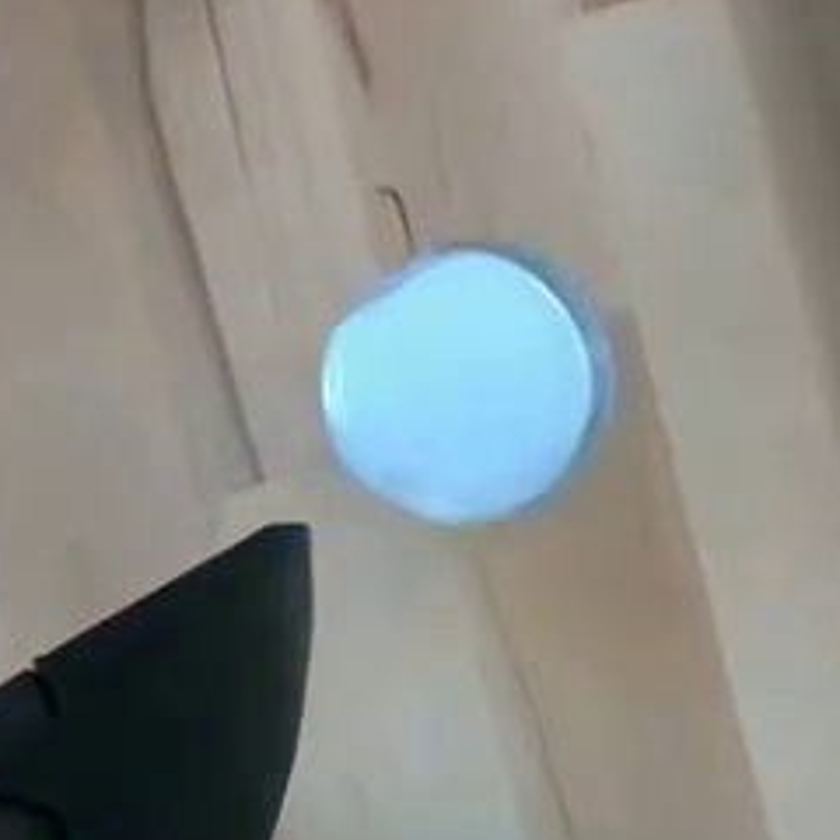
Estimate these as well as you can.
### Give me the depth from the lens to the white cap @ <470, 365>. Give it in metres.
about 0.111 metres

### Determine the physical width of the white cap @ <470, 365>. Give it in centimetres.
about 2.8 centimetres

